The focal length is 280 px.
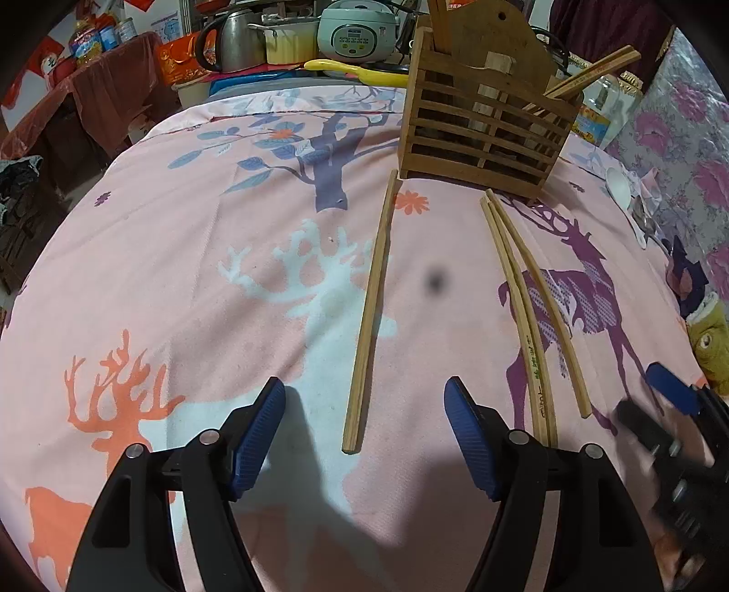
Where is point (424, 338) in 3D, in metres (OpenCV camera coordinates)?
(0.030, 0.015, 0.142)

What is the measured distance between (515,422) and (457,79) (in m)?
0.232

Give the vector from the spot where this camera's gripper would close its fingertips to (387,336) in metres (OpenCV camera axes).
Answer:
(0.011, -0.022, 0.010)

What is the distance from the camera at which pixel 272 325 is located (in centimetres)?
13.5

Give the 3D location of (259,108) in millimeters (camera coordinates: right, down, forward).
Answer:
(-152, -289, 304)

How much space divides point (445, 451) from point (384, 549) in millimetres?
53

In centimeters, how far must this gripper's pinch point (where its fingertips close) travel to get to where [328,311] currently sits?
4.1

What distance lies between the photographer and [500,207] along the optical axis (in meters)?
0.212

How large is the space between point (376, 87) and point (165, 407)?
1.692ft

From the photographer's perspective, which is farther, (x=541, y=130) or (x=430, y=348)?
(x=541, y=130)

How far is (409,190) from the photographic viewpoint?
211 mm

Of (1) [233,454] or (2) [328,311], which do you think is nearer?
(1) [233,454]

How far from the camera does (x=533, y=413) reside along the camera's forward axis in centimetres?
12.3

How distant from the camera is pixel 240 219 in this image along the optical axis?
172 millimetres

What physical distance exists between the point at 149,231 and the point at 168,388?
0.436 feet

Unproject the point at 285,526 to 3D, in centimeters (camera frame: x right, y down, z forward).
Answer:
(-3.3, 9.0, 8.7)

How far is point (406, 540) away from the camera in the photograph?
3.49 inches

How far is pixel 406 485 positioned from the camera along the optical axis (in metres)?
0.103

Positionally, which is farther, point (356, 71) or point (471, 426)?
point (356, 71)

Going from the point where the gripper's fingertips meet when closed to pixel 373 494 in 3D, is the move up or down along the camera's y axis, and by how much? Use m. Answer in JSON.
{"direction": "down", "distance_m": 0.043}

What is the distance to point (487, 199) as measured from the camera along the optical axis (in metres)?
0.220

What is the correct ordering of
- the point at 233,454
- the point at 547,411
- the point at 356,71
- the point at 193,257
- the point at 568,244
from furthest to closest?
the point at 356,71
the point at 568,244
the point at 193,257
the point at 547,411
the point at 233,454

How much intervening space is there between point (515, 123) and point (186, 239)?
27.0 centimetres

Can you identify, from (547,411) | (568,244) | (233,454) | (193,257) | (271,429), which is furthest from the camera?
(568,244)

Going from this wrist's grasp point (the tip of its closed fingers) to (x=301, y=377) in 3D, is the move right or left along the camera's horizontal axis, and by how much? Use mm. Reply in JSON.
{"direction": "left", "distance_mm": 29}

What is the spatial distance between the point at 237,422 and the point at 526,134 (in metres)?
0.275

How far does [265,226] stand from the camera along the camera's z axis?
171mm
